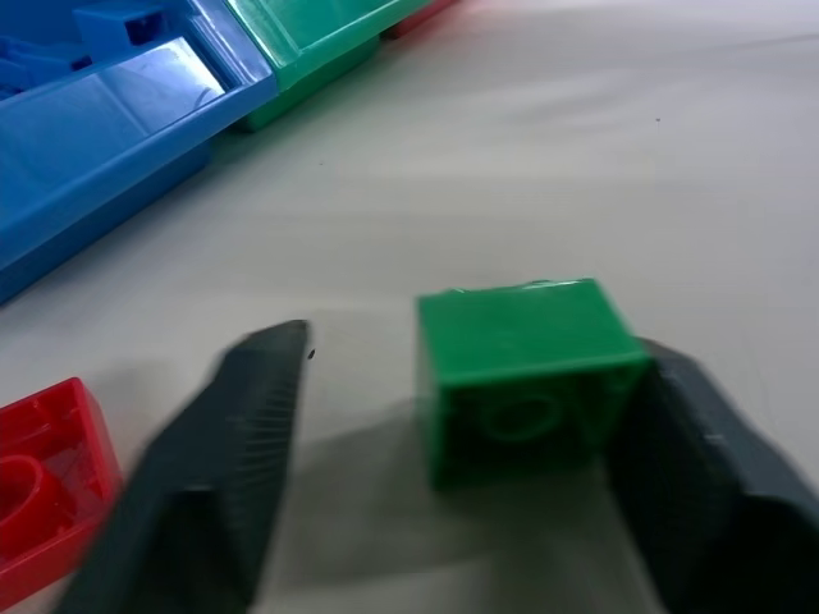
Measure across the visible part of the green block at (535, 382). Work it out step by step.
Real size ≈ 3.4 cm
Opposite edges: (525, 284), (544, 467)
Apparent size = sqrt((544 - 525)^2 + (467 - 284)^2) = 184 px
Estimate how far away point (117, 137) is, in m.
0.131
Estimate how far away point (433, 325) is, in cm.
8.3
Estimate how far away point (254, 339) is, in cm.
8.8
